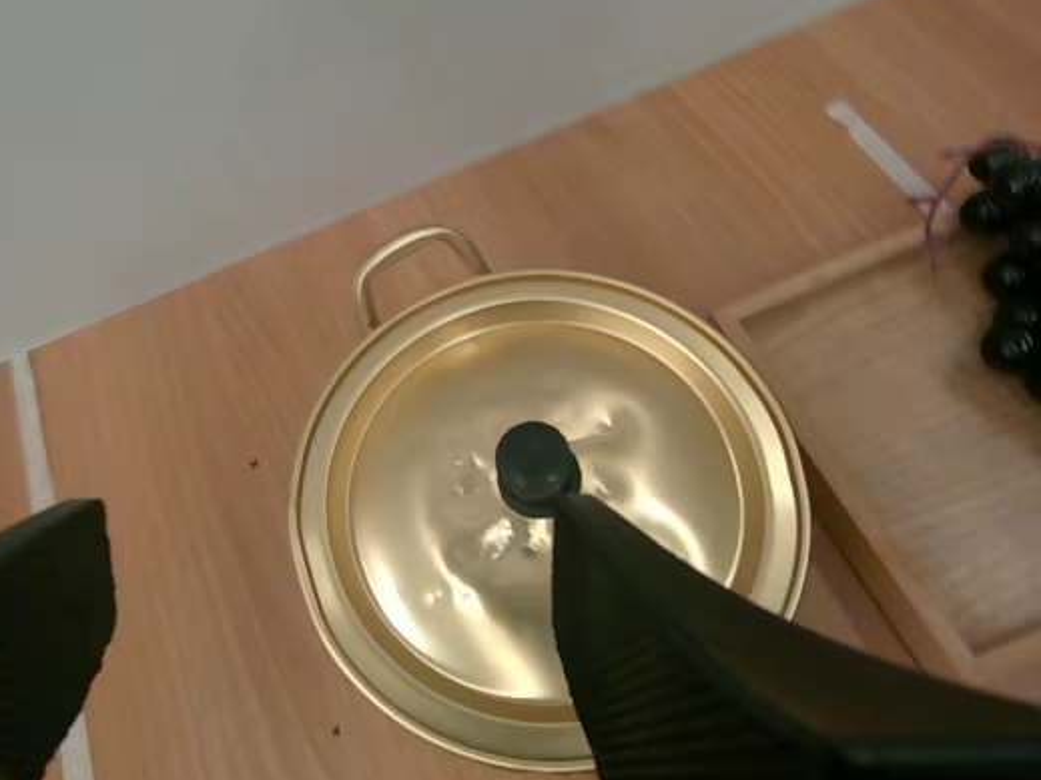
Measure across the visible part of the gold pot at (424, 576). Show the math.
True size ≈ 16.6 cm
Opposite edges: (471, 755), (628, 285)
Size in the image = √((628 - 471)² + (755 - 285)²) = 496 px
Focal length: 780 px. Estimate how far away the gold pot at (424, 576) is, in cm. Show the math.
Depth = focal length × true size / size in the image = 780 × 16.6 / 496 = 26.1 cm
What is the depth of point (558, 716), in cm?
22.7
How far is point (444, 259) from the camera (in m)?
0.399
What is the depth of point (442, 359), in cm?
29.3
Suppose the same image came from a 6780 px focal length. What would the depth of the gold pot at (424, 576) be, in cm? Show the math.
Depth = focal length × true size / size in the image = 6780 × 16.6 / 496 = 226.9 cm
